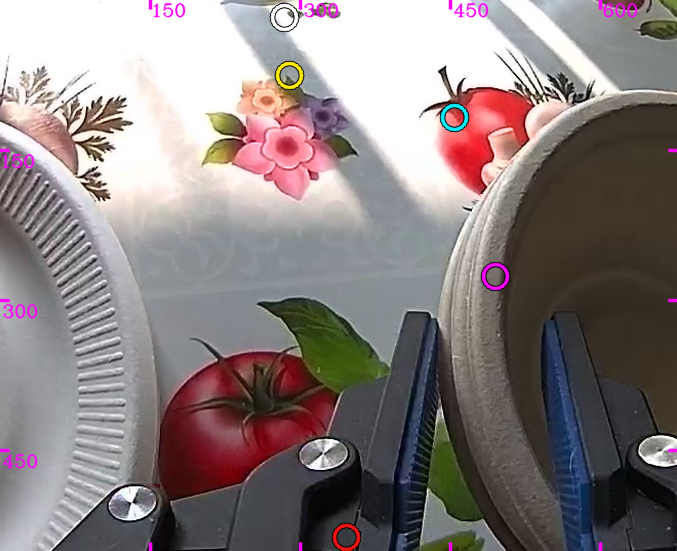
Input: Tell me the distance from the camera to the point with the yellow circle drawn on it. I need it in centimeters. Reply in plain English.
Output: It's about 25.8 centimeters away.
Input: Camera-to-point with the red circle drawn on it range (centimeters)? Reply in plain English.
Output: Roughly 7.7 centimeters.
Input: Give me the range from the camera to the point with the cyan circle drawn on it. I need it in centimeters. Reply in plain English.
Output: Roughly 26.6 centimeters from the viewpoint.
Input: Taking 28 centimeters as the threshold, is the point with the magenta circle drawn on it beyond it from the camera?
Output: No.
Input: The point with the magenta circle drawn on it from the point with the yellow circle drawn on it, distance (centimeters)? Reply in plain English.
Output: My estimate is 17.5 centimeters.
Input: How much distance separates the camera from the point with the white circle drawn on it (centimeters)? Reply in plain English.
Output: It's 27.3 centimeters away.
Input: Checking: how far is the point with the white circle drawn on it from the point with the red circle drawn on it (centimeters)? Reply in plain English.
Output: Close to 24.8 centimeters.
